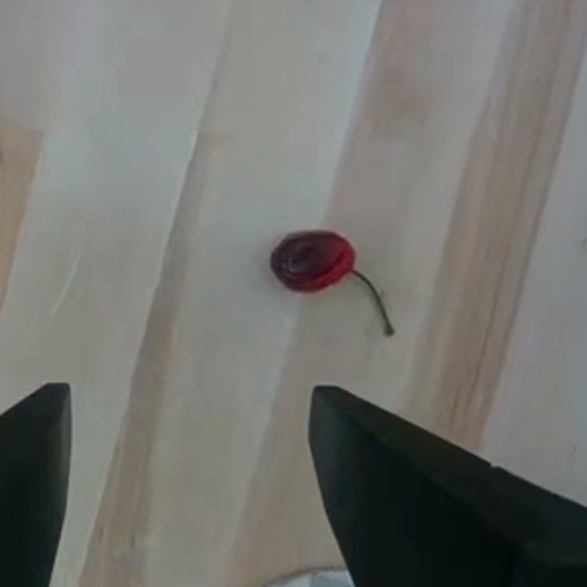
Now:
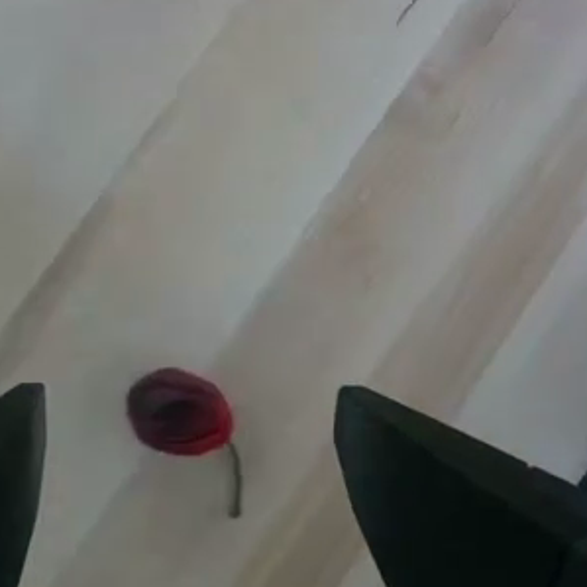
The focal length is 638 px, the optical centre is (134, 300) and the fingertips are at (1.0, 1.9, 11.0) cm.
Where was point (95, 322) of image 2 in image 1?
[230, 217]
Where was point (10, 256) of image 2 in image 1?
[154, 194]
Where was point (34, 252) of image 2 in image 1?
[169, 185]
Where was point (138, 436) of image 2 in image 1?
[288, 287]
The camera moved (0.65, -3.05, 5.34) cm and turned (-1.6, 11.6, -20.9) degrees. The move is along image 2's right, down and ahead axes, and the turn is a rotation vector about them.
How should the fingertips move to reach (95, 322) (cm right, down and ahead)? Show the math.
Match in image 1: (230, 217)
Lens distortion: small
Without the rotation = (230, 217) rotated by (1.6, -11.6, 20.9) degrees = (129, 217)
Parallax in y = 217 − 322 = -105 px
Pixels from centre = 217 − 300 = -83 px
Depth = (focal length × move down − pixels from centre × move ahead) ÷ parallax = (638 × (-3.05) − (-83) × 5.34) ÷ (-105) = (-1945.9 − (-443.22)) ÷ (-105) = -1502.68 ÷ (-105) = 14.3 cm
Right of the camera = (x − centre x) × depth ÷ focal length = (95 − 134) × 14.3 ÷ 638 = -0.9 cm
Down from the camera = (y − centre y) × depth ÷ focal length = (322 − 300) × 14.3 ÷ 638 = 0.5 cm
From the fingertips = (right, down, depth) − fingertips = (-0.9, 0.5, 14.3) − (1.0, 1.9, 11.0) = (-1.9, -1.4, 3.3) cm
Would the fingertips close on that exact spot? no
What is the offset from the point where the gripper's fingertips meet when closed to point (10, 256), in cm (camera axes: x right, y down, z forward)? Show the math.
Match in image 1: (154, 194)
Lens distortion: small
Without the rotation = (154, 194) rotated by (1.6, -11.6, 20.9) degrees = (67, 166)
Parallax in y = 166 − 256 = -90 px
Pixels from centre = 166 − 300 = -134 px
Depth = (focal length × move down − pixels from centre × move ahead) ÷ parallax = (638 × (-3.05) − (-134) × 5.34) ÷ (-90) = (-1945.9 − (-715.56)) ÷ (-90) = -1230.34 ÷ (-90) = 13.7 cm
Right of the camera = (x − centre x) × depth ÷ focal length = (10 − 134) × 13.7 ÷ 638 = -2.7 cm
Down from the camera = (y − centre y) × depth ÷ focal length = (256 − 300) × 13.7 ÷ 638 = -0.9 cm
From the fingertips = (right, down, depth) − fingertips = (-2.7, -0.9, 13.7) − (1.0, 1.9, 11.0) = (-3.7, -2.8, 2.7) cm
Would the fingertips close on that exact spot? no
